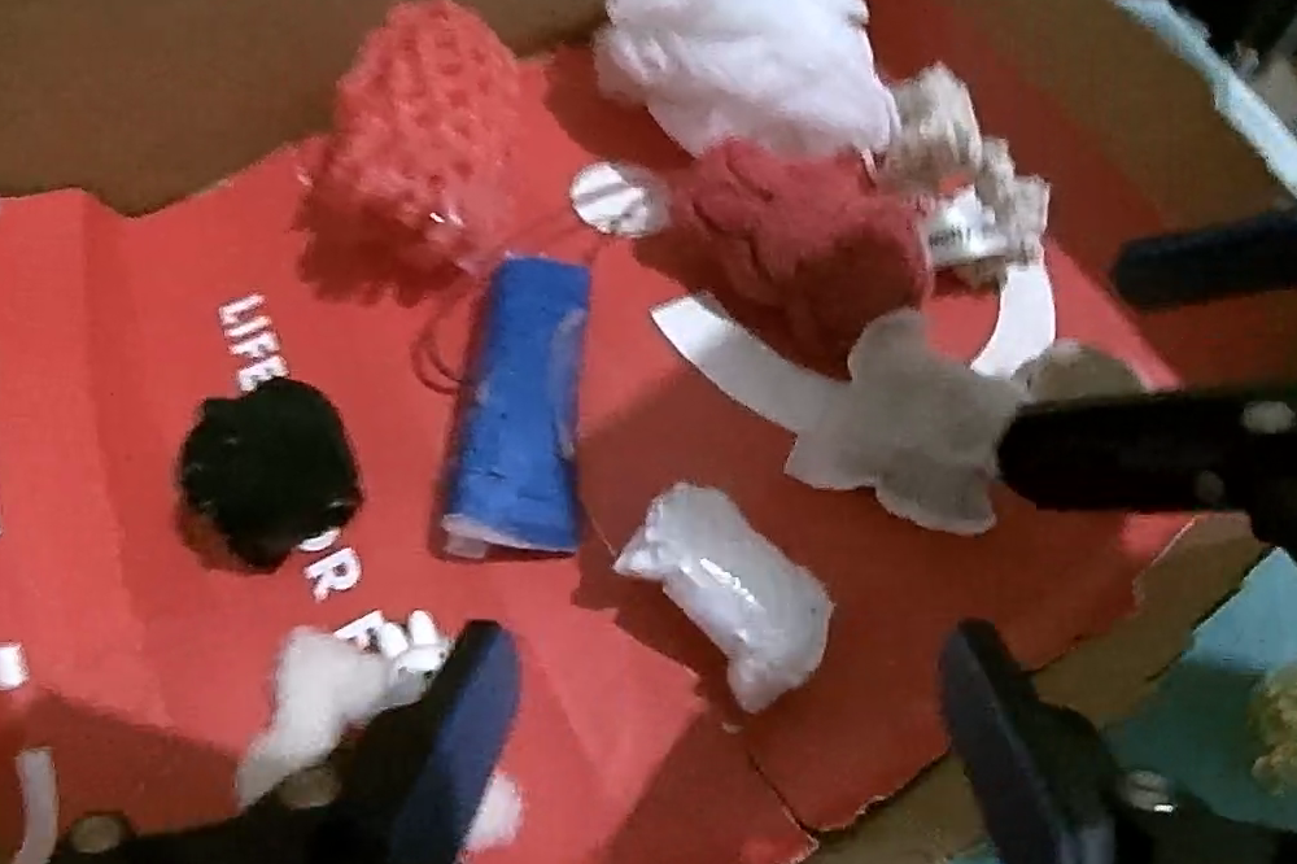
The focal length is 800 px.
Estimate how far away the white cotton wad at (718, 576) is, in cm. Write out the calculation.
Actual span ~ 4.8 cm
Edges: (651, 504), (809, 675)
Span in pixels = sqrt((809 - 651)**2 + (675 - 504)**2) = 233 px
Depth = focal length * actual span / span in pixels = 800 * 4.8 / 233 = 16.5 cm
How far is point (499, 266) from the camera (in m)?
0.19
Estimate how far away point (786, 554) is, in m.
0.19
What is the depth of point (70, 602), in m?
0.13
